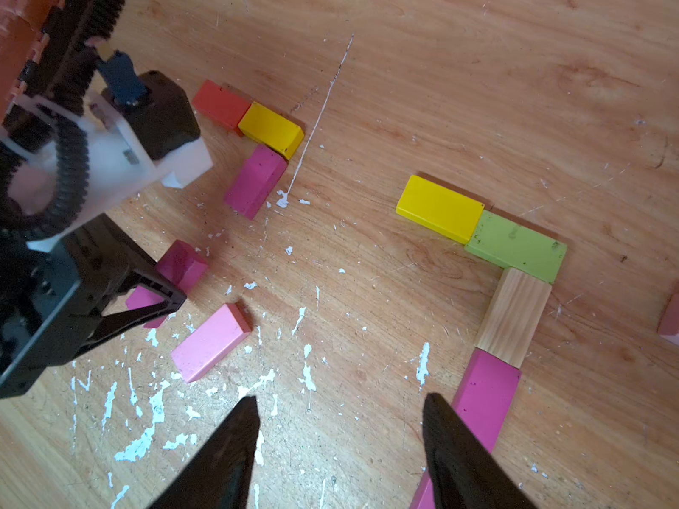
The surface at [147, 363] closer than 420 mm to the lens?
Yes

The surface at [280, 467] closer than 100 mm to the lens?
No

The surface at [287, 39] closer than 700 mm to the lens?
Yes

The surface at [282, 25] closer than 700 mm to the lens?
Yes

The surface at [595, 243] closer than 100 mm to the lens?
No

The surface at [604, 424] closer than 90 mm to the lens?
No

